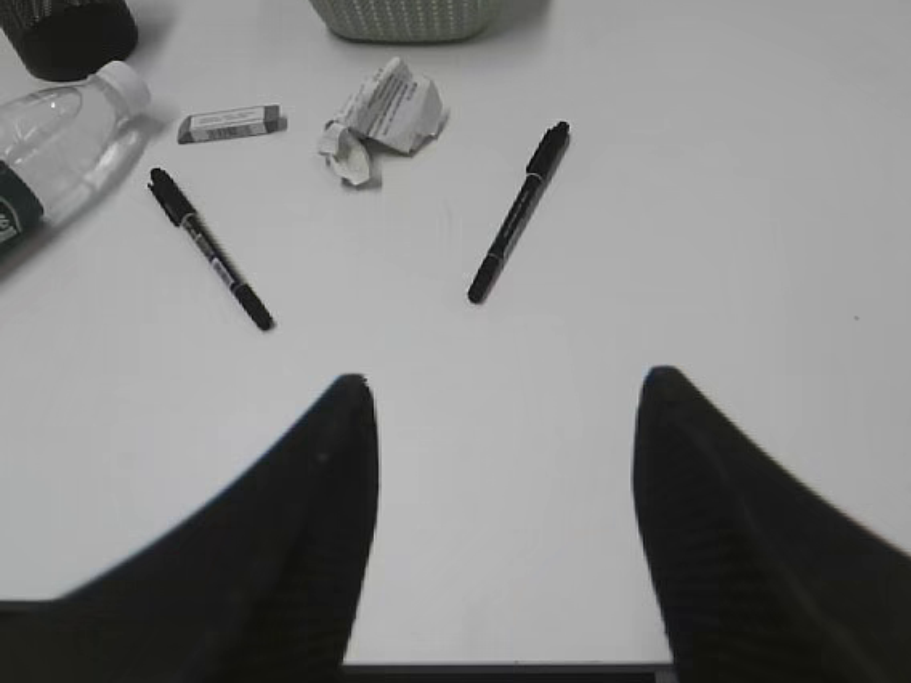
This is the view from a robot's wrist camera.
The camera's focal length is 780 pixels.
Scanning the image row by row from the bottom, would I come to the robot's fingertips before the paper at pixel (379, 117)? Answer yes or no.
Yes.

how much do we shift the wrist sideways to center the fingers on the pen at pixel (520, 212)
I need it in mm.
That's 12 mm right.

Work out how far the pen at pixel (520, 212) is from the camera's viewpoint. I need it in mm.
Estimated at 437 mm.

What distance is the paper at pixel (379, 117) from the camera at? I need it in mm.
Its depth is about 463 mm.

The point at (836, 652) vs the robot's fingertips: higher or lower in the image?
In the image, the point at (836, 652) appears lower than the robot's fingertips.

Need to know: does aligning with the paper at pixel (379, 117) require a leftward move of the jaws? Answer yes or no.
Yes.

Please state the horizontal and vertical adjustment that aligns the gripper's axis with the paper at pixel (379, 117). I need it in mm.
It's 69 mm left and 37 mm down.

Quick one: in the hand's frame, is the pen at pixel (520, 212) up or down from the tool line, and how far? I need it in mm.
Go 79 mm down.

